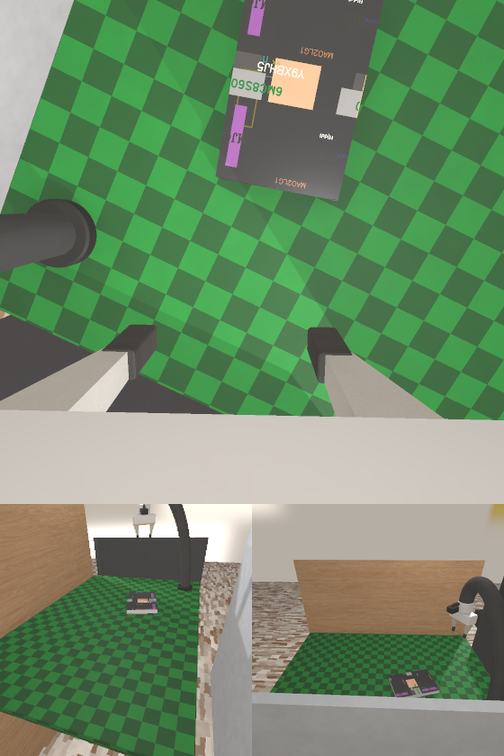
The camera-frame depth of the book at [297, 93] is 14.2 in.
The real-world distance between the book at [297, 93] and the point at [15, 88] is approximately 23.0 in.
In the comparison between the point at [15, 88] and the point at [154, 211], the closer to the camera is the point at [154, 211].
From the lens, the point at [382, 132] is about 15.1 in away.
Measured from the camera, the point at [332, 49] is 13.8 in away.
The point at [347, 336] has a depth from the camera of 16.8 in.
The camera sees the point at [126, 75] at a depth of 15.2 in.
